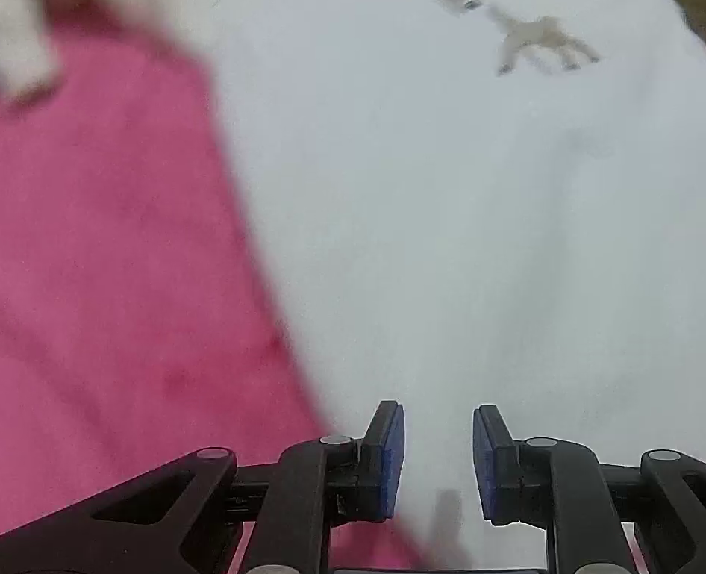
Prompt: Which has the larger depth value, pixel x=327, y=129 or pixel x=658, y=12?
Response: Pixel x=658, y=12, it's more distant.

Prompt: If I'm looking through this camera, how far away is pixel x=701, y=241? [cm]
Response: 30.5 centimeters or so.

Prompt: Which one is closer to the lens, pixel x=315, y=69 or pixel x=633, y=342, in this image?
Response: Should be pixel x=633, y=342.

